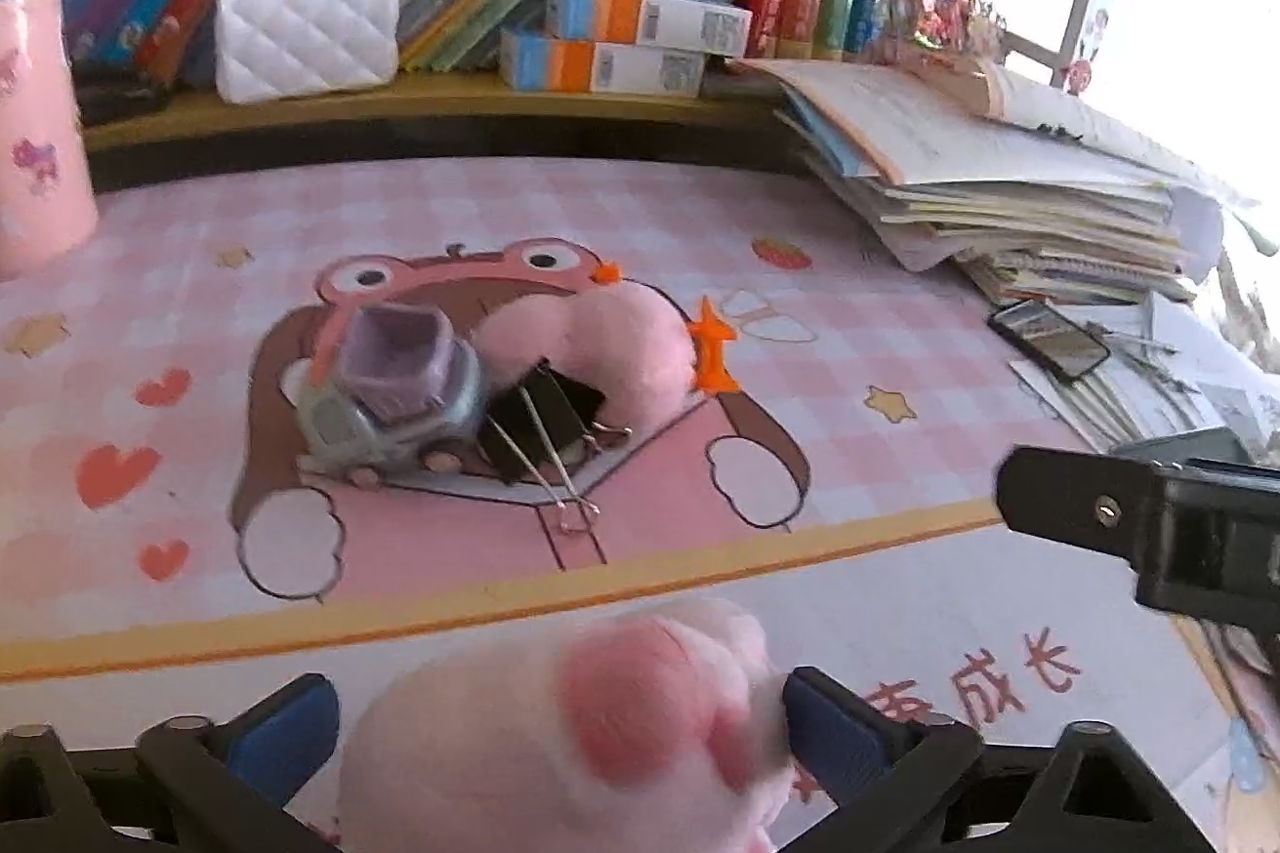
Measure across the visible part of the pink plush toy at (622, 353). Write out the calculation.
Actual span ≈ 7.0 cm
Edge pixels: (496, 311), (693, 378)
Apparent span = sqrt((693 - 496)^2 + (378 - 311)^2) = 208 px
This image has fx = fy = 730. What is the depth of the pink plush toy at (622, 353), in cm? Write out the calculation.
Depth = focal length * actual span / apparent span = 730 * 7.0 / 208 = 24.6 cm
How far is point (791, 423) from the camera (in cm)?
28.7
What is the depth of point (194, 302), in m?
0.304
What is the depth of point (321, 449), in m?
0.220
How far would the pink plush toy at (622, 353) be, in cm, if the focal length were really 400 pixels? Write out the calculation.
Depth = focal length * actual span / apparent span = 400 * 7.0 / 208 = 13.5 cm
